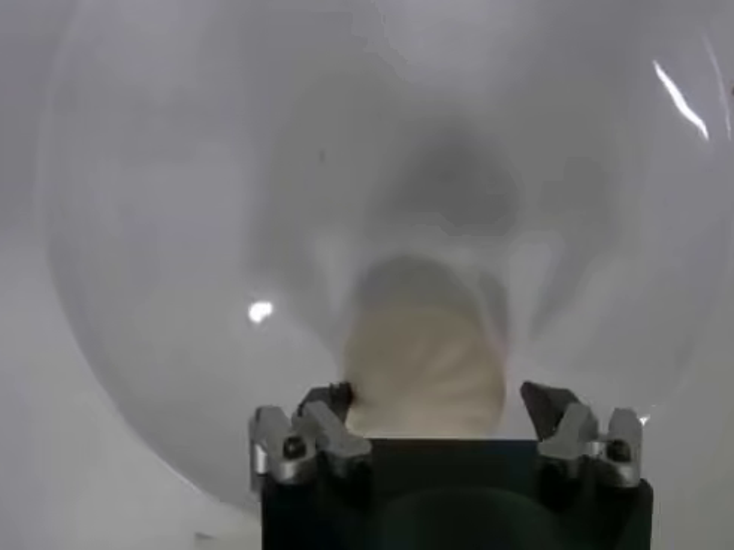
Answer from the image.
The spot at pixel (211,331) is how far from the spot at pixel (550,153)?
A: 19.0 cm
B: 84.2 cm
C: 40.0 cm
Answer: A
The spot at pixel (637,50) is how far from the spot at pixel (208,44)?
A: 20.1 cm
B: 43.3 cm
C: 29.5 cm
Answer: A
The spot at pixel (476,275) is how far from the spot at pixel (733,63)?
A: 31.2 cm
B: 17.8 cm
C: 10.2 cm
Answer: B
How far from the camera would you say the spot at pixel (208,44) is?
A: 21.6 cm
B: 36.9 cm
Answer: A
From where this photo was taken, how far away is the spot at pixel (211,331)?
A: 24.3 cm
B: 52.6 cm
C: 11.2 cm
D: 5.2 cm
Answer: A
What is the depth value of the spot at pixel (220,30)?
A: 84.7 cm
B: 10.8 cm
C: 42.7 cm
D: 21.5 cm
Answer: D
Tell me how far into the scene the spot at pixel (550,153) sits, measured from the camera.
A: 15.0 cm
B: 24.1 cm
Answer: B
